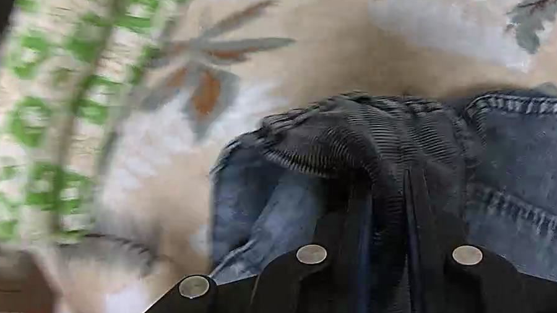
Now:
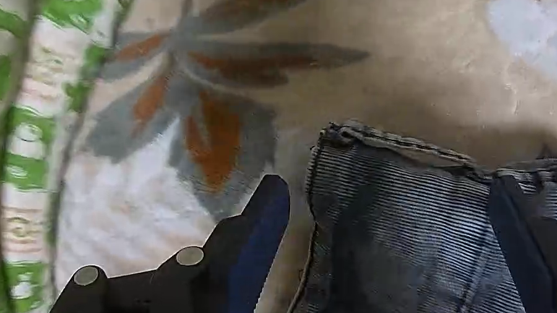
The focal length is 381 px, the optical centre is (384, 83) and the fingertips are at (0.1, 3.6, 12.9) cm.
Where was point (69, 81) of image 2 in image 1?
[129, 63]
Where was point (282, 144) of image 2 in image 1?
[240, 94]
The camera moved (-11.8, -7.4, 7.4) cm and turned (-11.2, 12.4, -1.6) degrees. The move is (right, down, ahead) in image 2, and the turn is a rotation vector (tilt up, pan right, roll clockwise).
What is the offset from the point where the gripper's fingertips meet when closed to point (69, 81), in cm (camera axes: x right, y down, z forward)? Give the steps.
Same point in image 1: (129, 63)
Lens distortion: too large to triangulate
Depth by eye ≈ 15.1 cm
Right of the camera ≈ -16.8 cm
Down from the camera ≈ -0.1 cm
From the fingertips = (right, down, depth) - fingertips = (-16.8, -0.1, 15.1) - (0.1, 3.6, 12.9) = (-16.9, -3.7, 2.2) cm
Between the fingers? no
